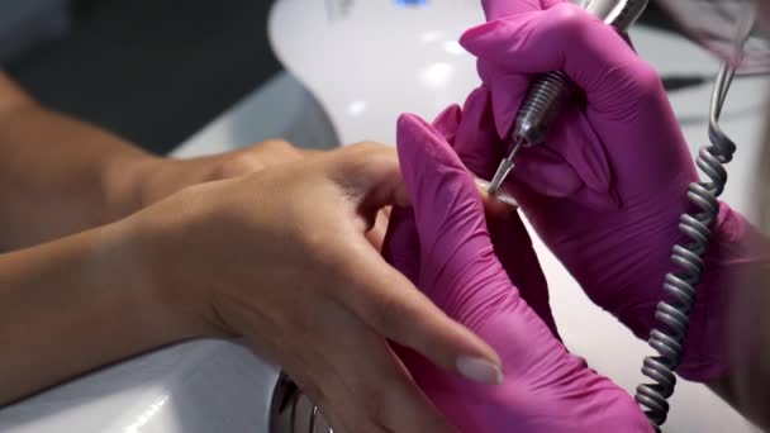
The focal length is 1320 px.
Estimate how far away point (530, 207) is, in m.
0.431
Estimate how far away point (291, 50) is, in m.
0.587
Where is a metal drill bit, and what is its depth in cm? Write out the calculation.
Location: (504, 169)
Opposite edges: (490, 193), (522, 138)
Size in pixels = √((522 - 490)² + (193 - 138)²) = 64 px
Real size ≈ 1.9 cm
Distance from the camera = focal length · real size / size in pixels = 1320 · 1.9 / 64 = 39.2 cm
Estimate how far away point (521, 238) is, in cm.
41.9
